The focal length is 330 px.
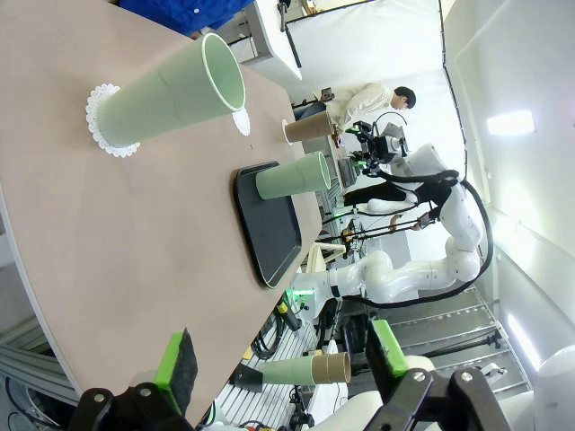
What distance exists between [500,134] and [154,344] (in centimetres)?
399.5

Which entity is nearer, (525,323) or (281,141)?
(281,141)

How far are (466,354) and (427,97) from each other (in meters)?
3.19

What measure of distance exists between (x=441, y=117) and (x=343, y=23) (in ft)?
5.77

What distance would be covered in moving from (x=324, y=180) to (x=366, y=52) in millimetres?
3552

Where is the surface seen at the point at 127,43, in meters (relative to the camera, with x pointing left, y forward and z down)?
(0.226, 0.387, -0.260)

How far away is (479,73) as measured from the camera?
3.25m

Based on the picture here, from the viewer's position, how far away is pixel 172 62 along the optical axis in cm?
27.3

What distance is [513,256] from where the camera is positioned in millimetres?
3121

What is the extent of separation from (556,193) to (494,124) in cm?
133.8

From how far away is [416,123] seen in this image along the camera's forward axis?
3.81 m

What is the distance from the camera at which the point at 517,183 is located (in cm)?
291.7

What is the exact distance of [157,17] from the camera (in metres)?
0.64

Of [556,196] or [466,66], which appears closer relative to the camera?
[556,196]

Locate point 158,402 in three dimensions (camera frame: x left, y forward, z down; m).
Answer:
(0.038, 0.084, 0.055)

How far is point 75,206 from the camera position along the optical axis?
0.28 m

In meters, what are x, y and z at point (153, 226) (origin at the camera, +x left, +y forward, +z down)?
(0.163, 0.389, 0.006)

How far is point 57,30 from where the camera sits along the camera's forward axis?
0.846ft

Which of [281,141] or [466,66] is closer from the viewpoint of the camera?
[281,141]

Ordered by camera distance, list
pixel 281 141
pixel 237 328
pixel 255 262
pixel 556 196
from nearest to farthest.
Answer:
1. pixel 237 328
2. pixel 255 262
3. pixel 281 141
4. pixel 556 196

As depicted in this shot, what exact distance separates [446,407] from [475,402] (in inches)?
0.51

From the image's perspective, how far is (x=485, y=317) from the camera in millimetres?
3301

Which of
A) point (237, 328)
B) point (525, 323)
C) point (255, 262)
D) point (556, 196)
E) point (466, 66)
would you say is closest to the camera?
point (237, 328)
